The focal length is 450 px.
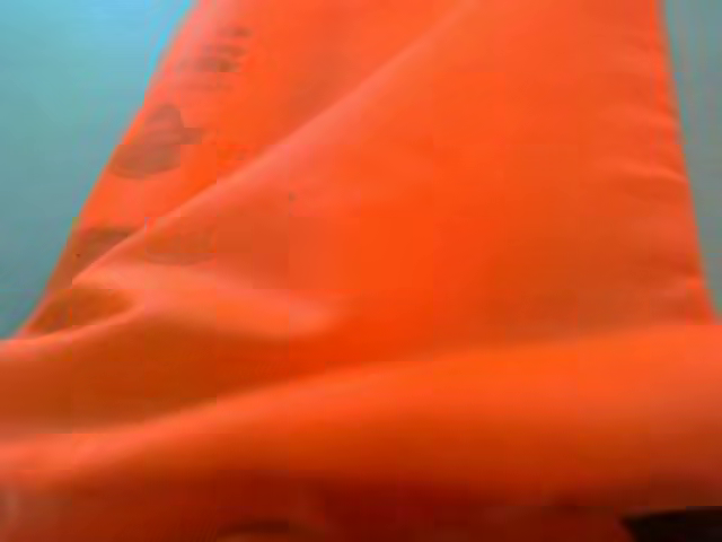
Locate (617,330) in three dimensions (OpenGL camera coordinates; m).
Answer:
(0.053, -0.012, -0.089)

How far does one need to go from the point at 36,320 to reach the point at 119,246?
0.103 ft

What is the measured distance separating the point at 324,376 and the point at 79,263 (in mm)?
89

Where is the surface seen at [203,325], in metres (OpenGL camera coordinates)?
(-0.034, -0.012, -0.099)

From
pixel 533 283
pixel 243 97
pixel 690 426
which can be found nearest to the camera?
pixel 690 426

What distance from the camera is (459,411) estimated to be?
0.264ft

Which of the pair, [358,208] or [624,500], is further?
[358,208]

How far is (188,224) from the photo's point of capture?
122 millimetres

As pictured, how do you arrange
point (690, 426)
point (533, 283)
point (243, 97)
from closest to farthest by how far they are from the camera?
point (690, 426), point (533, 283), point (243, 97)

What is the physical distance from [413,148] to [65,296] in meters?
0.105

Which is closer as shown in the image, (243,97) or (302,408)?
(302,408)

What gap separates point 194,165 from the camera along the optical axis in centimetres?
14.3

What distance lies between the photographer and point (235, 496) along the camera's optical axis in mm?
85

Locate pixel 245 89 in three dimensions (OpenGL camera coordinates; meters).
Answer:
(-0.038, 0.063, -0.155)

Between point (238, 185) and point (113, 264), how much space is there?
0.040 metres

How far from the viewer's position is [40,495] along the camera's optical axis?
91 mm

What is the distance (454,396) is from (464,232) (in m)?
0.045

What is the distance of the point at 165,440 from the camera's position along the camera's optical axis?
86 millimetres

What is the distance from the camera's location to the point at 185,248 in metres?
0.117

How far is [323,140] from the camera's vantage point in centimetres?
13.3

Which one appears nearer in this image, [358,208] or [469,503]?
[469,503]

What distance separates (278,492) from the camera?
85 mm

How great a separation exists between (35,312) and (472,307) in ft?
0.399
